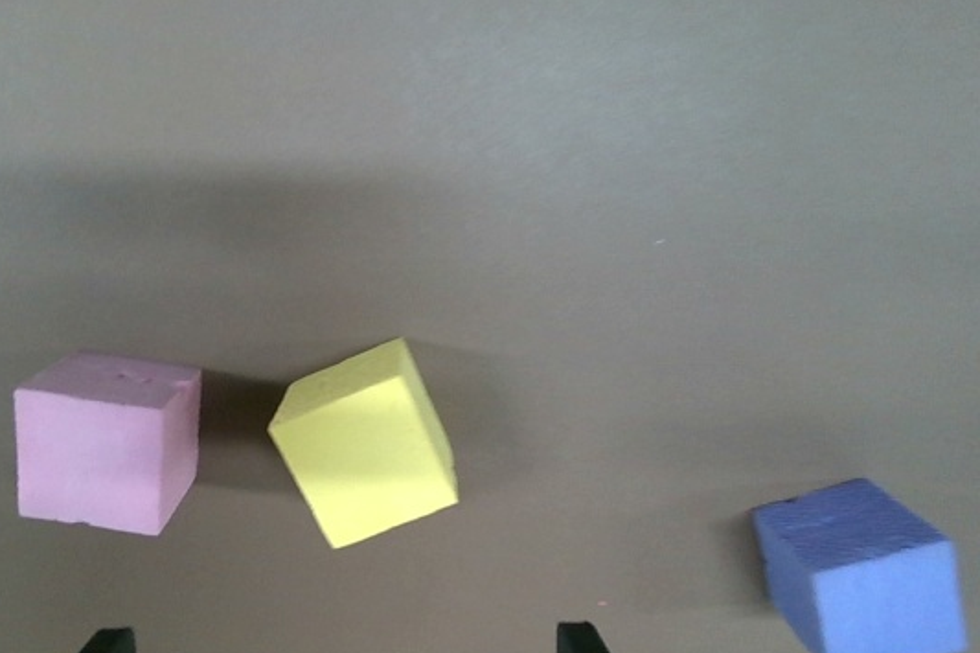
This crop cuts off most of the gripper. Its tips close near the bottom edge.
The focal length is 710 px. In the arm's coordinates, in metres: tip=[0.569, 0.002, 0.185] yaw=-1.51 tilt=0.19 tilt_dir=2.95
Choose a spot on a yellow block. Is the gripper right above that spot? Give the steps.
Yellow block: at (364, 444)
Going straight down, the gripper lands at: (380, 427)
Error right in the image ≈ -0.006 m
Error up in the image ≈ -0.008 m
Image right, in the arm's axes = (cos(yaw), sin(yaw)) = (cos(-1.51), sin(-1.51)) = (0.061, -0.998)
Image up, in the arm's axes = (-sin(yaw), cos(yaw)) = (0.998, 0.061)
Move = error right × image right + error up × image up = -0.006 × (0.061, -0.998) + (-0.008) × (0.998, 0.061) = (-0.008, 0.006) m
Goal = tip + move = (0.569, 0.002) + (-0.008, 0.006) = (0.561, 0.008) m
Length of the move = √((-0.008)² + 0.006²) = 0.010 m
Lined up (within 0.02 m)? 0.010 < 0.02, so yes
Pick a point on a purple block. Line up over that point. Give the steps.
Purple block: at (865, 576)
Going straight down, the gripper lands at: (380, 427)
Error right in the image ≈ 0.206 m
Error up in the image ≈ -0.069 m
Image right, in the arm's axes = (cos(yaw), sin(yaw)) = (cos(-1.51), sin(-1.51)) = (0.061, -0.998)
Image up, in the arm's axes = (-sin(yaw), cos(yaw)) = (0.998, 0.061)
Move = error right × image right + error up × image up = 0.206 × (0.061, -0.998) + (-0.069) × (0.998, 0.061) = (-0.056, -0.210) m
Goal = tip + move = (0.569, 0.002) + (-0.056, -0.210) = (0.513, -0.208) m
Length of the move = √((-0.056)² + (-0.210)²) = 0.217 m
Lined up already (within 0.02 m)? 0.217 ≥ 0.02, so no
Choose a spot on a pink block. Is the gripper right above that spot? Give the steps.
Pink block: at (105, 444)
Going straight down, the gripper lands at: (380, 427)
Error right in the image ≈ -0.114 m
Error up in the image ≈ -0.007 m
Image right, in the arm's axes = (cos(yaw), sin(yaw)) = (cos(-1.51), sin(-1.51)) = (0.061, -0.998)
Image up, in the arm's axes = (-sin(yaw), cos(yaw)) = (0.998, 0.061)
Move = error right × image right + error up × image up = -0.114 × (0.061, -0.998) + (-0.007) × (0.998, 0.061) = (-0.014, 0.113) m
Goal = tip + move = (0.569, 0.002) + (-0.014, 0.113) = (0.555, 0.115) m
Length of the move = √((-0.014)² + 0.113²) = 0.114 m
Lined up (within 0.02 m)? 0.114 ≥ 0.02, so no
